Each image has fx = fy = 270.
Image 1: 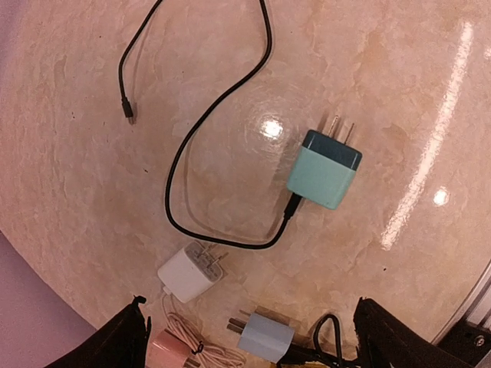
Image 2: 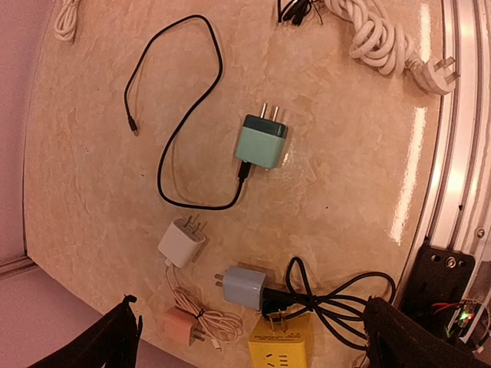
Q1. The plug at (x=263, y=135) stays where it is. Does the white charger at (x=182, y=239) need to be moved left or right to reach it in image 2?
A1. right

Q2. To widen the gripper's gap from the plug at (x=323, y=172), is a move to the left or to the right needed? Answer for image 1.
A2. left

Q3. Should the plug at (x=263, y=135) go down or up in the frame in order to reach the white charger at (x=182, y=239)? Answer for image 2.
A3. down

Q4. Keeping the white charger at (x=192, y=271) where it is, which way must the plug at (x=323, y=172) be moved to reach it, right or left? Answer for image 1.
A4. left

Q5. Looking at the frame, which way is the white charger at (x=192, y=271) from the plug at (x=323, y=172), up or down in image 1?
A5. down

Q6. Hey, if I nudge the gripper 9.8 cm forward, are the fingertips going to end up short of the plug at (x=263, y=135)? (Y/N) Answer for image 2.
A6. Y

